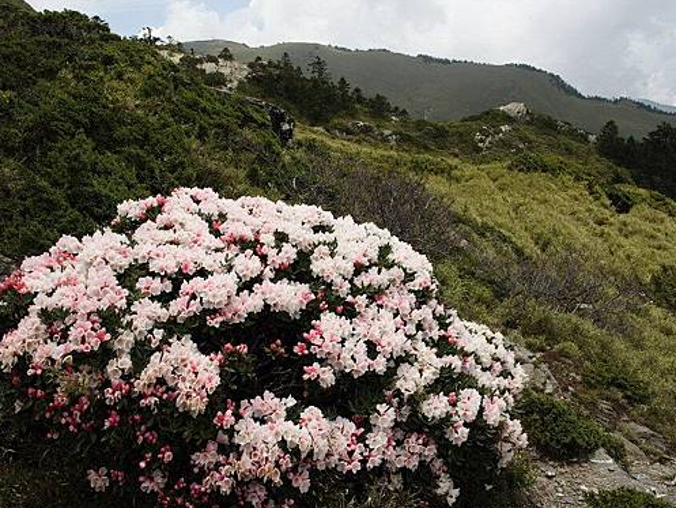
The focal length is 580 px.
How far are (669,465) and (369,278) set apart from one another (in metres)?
4.98

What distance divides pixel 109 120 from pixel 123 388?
5.44 meters

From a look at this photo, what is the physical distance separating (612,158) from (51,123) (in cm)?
5417

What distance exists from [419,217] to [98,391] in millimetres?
9141

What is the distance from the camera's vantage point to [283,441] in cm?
352

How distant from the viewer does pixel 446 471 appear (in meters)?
4.24

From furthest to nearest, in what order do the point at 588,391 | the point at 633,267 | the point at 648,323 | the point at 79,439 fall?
1. the point at 633,267
2. the point at 648,323
3. the point at 588,391
4. the point at 79,439

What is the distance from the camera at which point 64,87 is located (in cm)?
794

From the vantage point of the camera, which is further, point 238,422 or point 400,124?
point 400,124

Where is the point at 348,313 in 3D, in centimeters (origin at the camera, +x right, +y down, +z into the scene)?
(8, 45, 438)

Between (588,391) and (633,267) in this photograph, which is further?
(633,267)

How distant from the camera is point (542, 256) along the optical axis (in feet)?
53.1

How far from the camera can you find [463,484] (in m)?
4.53

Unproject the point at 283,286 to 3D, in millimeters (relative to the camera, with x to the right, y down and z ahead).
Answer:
(-384, 230, 4099)

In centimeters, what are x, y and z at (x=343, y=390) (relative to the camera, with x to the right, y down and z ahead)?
(4, 95, 409)

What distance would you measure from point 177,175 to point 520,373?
203 inches

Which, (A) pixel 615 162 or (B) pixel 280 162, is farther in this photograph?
(A) pixel 615 162

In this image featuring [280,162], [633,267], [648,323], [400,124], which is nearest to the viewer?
[280,162]

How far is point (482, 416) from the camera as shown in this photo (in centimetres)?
426

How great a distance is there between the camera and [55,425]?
3.45 metres

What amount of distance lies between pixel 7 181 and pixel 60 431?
348 cm

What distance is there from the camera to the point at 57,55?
28.9 ft

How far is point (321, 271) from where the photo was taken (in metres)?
4.48
